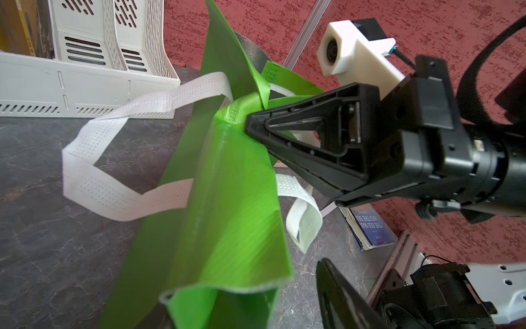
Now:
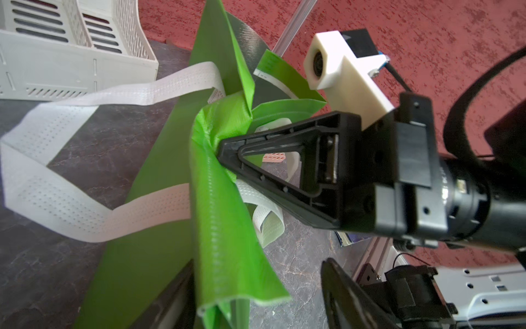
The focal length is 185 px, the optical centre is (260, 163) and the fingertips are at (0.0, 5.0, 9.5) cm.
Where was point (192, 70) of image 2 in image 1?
[204, 80]
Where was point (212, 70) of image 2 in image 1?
[221, 78]
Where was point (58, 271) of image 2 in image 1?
[98, 257]
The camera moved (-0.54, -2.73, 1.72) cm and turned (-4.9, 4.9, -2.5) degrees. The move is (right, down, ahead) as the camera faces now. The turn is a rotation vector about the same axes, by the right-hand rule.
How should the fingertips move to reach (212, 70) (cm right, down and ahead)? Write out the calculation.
Same point in image 1: (221, 78)
Lens distortion: small, but non-square pixels can throw off triangulation
Estimated depth ≈ 14.8 cm
Right of the camera ≈ -3.9 cm
Down from the camera ≈ -7.0 cm
Offset = (right, down, depth) − fingertips = (-3.9, -7.0, 14.8) − (0.0, 5.0, 9.5) = (-3.9, -12.0, 5.3) cm
Between the fingers? no
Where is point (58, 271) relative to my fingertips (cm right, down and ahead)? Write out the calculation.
Same point in image 1: (98, 257)
Lens distortion: small
Corrected for the turn = (98, 257) rotated by (4.9, -4.9, 2.5) degrees = (71, 237)
Shift in y = 237 − 271 = -34 px
Pixels from centre = 237 − 163 = 74 px
Depth = (focal length × move down − pixels from centre × move ahead) ÷ shift = (185 × (-2.73) − 74 × 1.72) ÷ (-34) = (-505.05 − 127.28) ÷ (-34) = -632.33 ÷ (-34) = 18.6 cm
Right of the camera ≈ -20.5 cm
Down from the camera ≈ 10.3 cm
Offset = (right, down, depth) − fingertips = (-20.5, 10.3, 18.6) − (0.0, 5.0, 9.5) = (-20.5, 5.3, 9.1) cm
Between the fingers? no
